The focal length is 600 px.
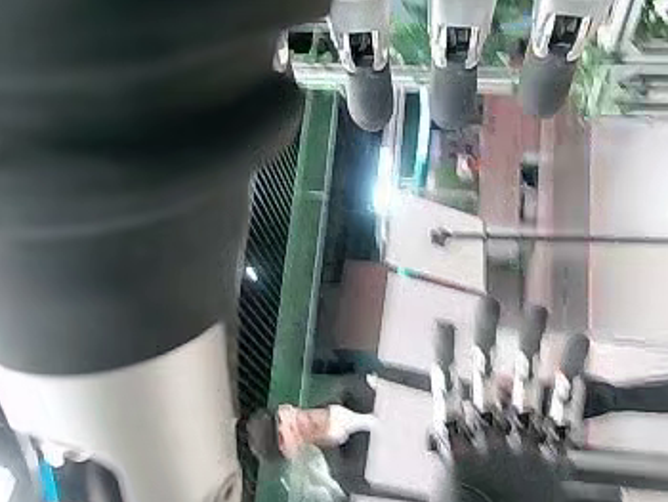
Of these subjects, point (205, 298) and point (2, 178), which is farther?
point (205, 298)

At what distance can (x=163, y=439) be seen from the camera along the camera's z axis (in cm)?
8.2

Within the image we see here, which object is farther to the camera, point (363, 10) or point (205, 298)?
point (363, 10)

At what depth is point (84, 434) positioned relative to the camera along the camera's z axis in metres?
0.079

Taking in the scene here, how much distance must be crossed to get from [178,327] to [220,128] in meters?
0.027

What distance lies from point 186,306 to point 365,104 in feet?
0.429

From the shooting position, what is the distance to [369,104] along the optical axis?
18.9 cm

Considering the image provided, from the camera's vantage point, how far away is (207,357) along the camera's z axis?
8.1 centimetres

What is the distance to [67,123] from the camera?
0.171ft

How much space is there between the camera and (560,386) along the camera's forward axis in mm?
342

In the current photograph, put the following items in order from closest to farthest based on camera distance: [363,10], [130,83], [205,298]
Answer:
[130,83]
[205,298]
[363,10]

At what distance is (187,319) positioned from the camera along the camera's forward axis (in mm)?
74

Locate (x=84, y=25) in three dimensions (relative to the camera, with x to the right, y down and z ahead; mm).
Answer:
(-19, -17, 47)

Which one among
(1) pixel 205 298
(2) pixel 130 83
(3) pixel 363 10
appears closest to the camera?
(2) pixel 130 83

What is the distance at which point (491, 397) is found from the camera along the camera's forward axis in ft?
1.122

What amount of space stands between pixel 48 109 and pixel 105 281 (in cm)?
2.0

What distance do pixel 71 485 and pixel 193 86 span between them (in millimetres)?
60

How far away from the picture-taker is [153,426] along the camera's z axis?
0.264ft

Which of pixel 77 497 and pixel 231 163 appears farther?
pixel 77 497

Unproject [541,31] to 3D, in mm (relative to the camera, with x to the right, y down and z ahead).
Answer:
(53, -56, 152)

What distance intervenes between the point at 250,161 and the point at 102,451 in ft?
0.150

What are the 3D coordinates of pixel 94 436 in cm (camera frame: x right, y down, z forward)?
(-3.1, 2.4, 7.9)

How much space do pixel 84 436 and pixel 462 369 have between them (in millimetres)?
300
